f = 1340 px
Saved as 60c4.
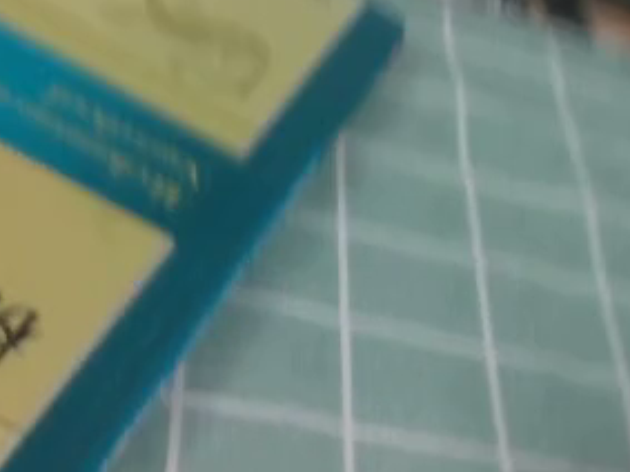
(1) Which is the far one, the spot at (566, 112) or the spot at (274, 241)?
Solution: the spot at (566, 112)
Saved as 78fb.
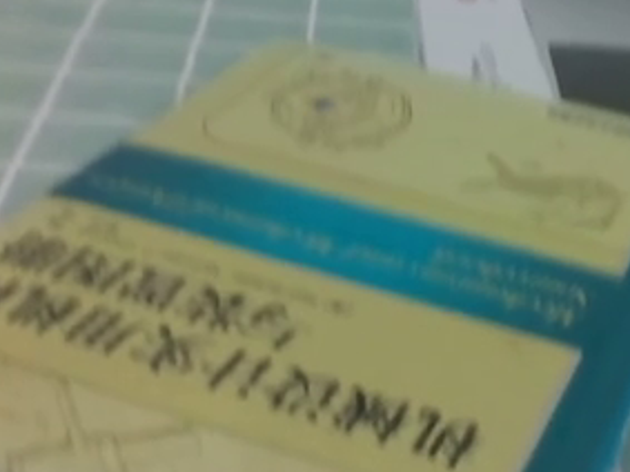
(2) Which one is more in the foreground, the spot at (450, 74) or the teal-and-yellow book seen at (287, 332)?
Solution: the teal-and-yellow book seen at (287, 332)
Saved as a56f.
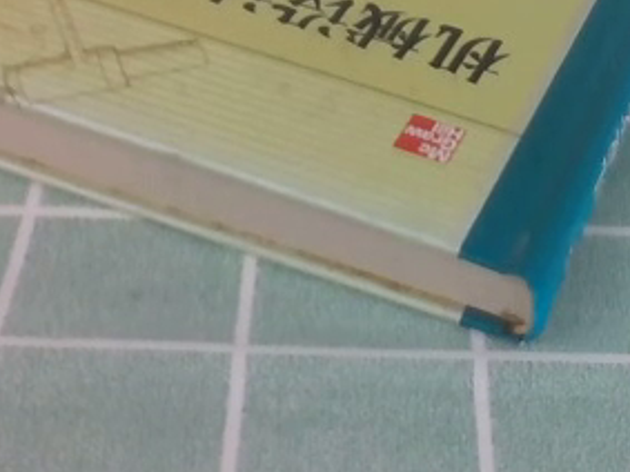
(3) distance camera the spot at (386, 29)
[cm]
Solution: 32 cm
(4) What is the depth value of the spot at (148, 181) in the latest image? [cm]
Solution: 30 cm
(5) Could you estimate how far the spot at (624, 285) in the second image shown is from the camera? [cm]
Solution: 40 cm
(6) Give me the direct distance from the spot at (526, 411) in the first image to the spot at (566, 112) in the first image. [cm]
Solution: 16 cm
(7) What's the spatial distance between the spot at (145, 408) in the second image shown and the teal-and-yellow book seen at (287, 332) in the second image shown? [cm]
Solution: 5 cm
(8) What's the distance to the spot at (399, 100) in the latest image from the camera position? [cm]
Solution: 30 cm
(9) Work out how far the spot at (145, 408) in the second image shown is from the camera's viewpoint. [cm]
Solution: 34 cm
